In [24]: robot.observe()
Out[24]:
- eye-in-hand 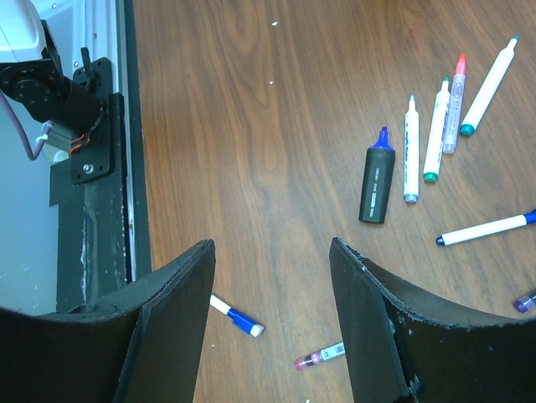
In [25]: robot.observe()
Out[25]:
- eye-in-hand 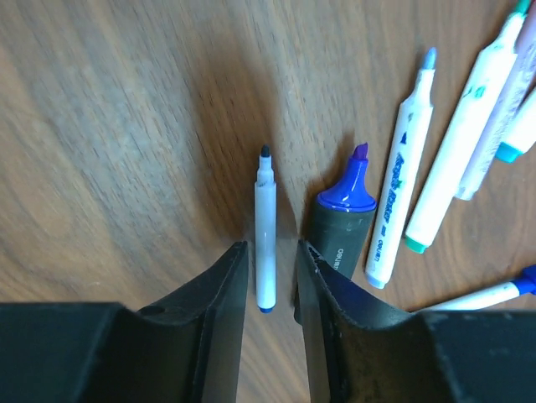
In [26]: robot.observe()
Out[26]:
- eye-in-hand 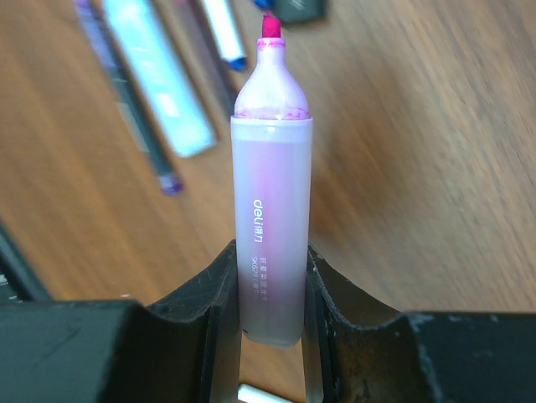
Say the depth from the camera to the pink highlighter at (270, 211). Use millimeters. 97 mm
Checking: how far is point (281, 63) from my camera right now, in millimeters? 89 mm
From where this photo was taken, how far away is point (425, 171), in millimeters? 158 mm
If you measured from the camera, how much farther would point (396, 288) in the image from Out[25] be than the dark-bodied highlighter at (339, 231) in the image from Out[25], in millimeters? 47 mm
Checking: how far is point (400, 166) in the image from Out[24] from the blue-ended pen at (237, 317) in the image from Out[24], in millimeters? 225 mm
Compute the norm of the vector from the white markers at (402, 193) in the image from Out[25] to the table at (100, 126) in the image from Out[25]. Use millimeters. 126 mm
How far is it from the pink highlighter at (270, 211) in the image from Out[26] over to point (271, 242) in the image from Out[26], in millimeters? 11 mm
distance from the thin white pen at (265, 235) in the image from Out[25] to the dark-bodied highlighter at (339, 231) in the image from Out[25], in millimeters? 32 mm
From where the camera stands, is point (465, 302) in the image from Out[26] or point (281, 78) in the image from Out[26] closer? point (281, 78) in the image from Out[26]
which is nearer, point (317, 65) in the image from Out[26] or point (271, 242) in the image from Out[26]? point (271, 242) in the image from Out[26]
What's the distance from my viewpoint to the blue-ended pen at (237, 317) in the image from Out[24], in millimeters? 336 mm
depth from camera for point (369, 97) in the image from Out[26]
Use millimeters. 155 mm
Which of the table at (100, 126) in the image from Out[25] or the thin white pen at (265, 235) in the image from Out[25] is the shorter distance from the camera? the table
